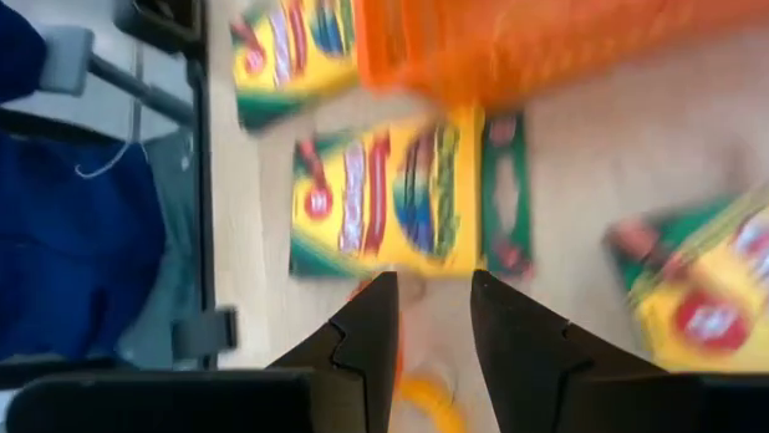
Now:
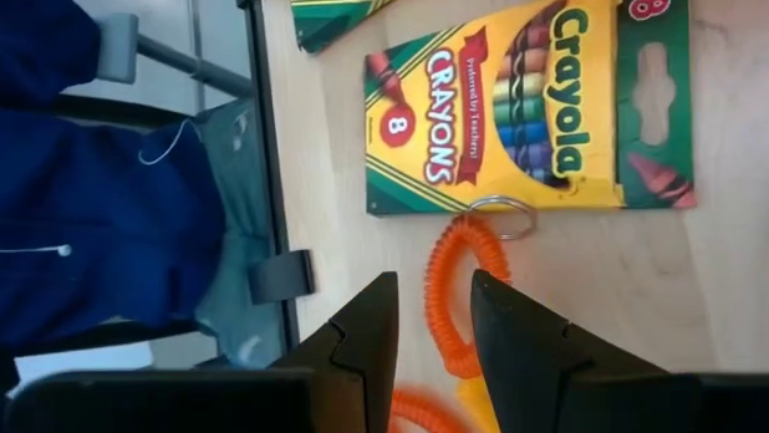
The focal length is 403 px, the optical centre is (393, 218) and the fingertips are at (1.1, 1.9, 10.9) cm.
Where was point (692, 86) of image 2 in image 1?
[531, 190]
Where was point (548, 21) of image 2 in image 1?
[433, 133]
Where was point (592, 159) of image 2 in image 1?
[463, 239]
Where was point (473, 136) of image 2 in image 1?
[377, 216]
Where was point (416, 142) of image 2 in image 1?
[333, 217]
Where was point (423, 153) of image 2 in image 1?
[338, 227]
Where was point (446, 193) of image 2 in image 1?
[354, 262]
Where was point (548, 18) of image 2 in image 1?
[433, 131]
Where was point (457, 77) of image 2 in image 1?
[367, 168]
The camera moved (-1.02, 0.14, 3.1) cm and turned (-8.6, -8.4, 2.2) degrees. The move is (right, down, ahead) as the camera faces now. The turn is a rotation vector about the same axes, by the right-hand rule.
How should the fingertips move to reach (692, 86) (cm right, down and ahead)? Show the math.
In image 1: (531, 190)
Lens distortion: small
Corrected for the turn = (531, 190) rotated by (8.6, 8.4, -2.2) degrees = (603, 117)
Shift in x = 603 - 692 = -89 px
Pixels from centre = 603 - 393 = 210 px
Depth = (focal length * move right - pixels from centre * move ahead) / shift = (403 * (-1.02) - 210 * 3.1) / (-89) = (-411.06 - 651) / (-89) = -1062.06 / (-89) = 11.9 cm
Right of the camera = (x - centre x) * depth / focal length = (692 - 393) * 11.9 / 403 = 8.8 cm
Down from the camera = (y - centre y) * depth / focal length = (86 - 218) * 11.9 / 403 = -3.9 cm
From the fingertips = (right, down, depth) - fingertips = (8.8, -3.9, 11.9) - (1.1, 1.9, 10.9) = (7.7, -5.8, 1.0) cm
If I closed now, would that point be between the fingertips? no
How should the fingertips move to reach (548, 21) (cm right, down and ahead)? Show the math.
In image 1: (433, 133)
Lens distortion: small
Corrected for the turn = (433, 133) rotated by (8.6, 8.4, -2.2) degrees = (493, 61)
Shift in x = 493 - 548 = -55 px
Pixels from centre = 493 - 393 = 100 px
Depth = (focal length * move right - pixels from centre * move ahead) / shift = (403 * (-1.02) - 100 * 3.1) / (-55) = (-411.06 - 310) / (-55) = -721.06 / (-55) = 13.1 cm
Right of the camera = (x - centre x) * depth / focal length = (548 - 393) * 13.1 / 403 = 5.0 cm
Down from the camera = (y - centre y) * depth / focal length = (21 - 218) * 13.1 / 403 = -6.4 cm
From the fingertips = (right, down, depth) - fingertips = (5.0, -6.4, 13.1) - (1.1, 1.9, 10.9) = (3.9, -8.3, 2.2) cm
If I closed now, would that point be between the fingertips? no
